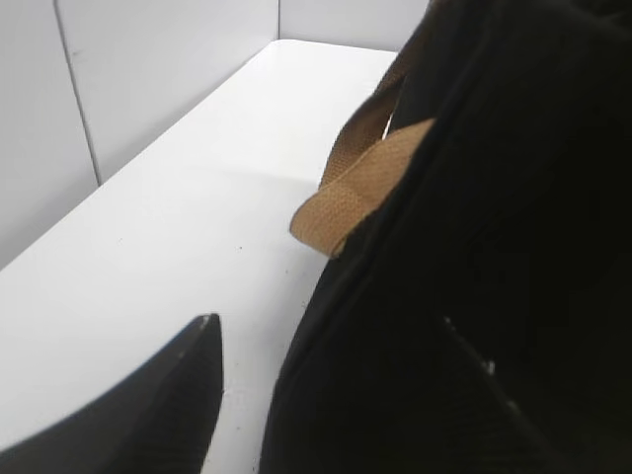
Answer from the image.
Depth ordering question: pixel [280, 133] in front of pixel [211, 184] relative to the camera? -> No.
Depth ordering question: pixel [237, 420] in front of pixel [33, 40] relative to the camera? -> Yes.
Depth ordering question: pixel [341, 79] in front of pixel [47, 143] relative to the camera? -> No.
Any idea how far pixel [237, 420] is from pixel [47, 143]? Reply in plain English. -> Roughly 239 millimetres in a straight line.
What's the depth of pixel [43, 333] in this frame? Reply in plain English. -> Its depth is about 268 millimetres.
